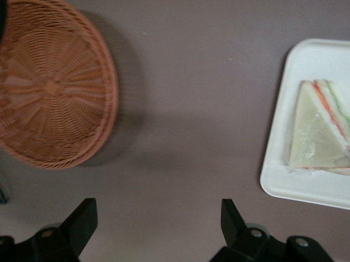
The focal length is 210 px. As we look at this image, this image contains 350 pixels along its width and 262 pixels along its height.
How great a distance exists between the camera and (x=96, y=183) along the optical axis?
0.448 meters

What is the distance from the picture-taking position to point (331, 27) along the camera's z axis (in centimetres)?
32.0

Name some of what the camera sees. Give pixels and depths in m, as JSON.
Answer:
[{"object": "basket", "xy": [52, 87], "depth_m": 0.397}]

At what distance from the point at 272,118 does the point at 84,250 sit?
0.503 meters

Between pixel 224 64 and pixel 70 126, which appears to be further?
pixel 70 126

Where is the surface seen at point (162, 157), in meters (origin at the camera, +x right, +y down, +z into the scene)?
(-0.028, 0.046, 0.410)

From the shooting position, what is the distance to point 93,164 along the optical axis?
0.437m

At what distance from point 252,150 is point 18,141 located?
0.449 meters

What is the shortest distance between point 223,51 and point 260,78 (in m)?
0.075

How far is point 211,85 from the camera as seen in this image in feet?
1.200

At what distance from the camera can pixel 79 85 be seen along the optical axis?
15.23 inches

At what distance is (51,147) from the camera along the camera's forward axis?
1.380 ft

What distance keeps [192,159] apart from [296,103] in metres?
0.202

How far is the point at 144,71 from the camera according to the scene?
37.7 cm

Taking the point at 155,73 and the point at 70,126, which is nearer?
the point at 155,73

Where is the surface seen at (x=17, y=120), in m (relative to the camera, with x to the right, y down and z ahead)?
(-0.322, -0.027, 0.426)

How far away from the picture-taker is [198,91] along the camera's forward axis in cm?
37.1

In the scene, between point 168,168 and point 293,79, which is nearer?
point 293,79
